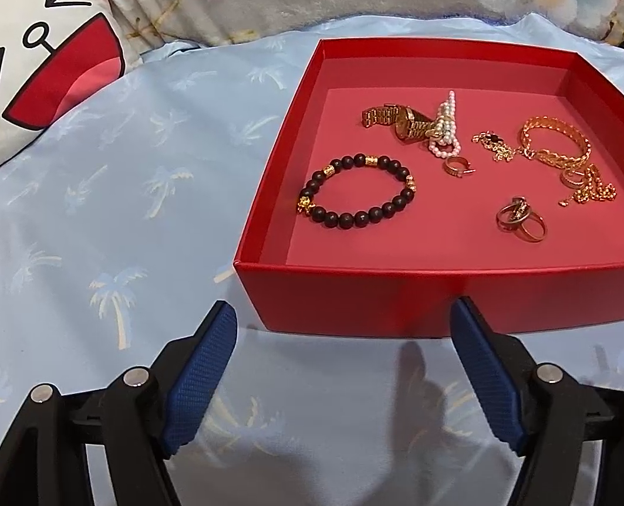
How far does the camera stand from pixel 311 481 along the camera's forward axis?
4.42 inches

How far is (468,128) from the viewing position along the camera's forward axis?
241 millimetres

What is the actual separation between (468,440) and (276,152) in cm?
15.0

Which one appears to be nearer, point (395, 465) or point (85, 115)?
point (395, 465)

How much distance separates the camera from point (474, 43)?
0.796ft

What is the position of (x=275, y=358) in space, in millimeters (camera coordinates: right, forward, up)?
(-16, 148, -45)

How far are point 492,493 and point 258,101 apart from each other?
0.32 meters

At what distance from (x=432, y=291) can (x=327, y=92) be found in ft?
0.78

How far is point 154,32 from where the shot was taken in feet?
1.45

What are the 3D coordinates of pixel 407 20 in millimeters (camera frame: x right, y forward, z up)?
(116, 368, 286)

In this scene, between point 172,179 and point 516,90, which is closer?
point 172,179

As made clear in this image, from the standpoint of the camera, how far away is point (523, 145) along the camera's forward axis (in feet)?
0.72

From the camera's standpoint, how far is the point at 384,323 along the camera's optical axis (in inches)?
5.43

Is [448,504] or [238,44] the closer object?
[448,504]

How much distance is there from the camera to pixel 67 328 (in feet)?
0.54

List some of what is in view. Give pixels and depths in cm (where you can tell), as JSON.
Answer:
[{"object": "pale blue sheet", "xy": [77, 236], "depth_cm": 21.4}, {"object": "cartoon cat-face cushion", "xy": [12, 60]}]

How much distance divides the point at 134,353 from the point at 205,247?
7.2 centimetres

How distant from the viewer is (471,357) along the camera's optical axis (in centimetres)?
9.4
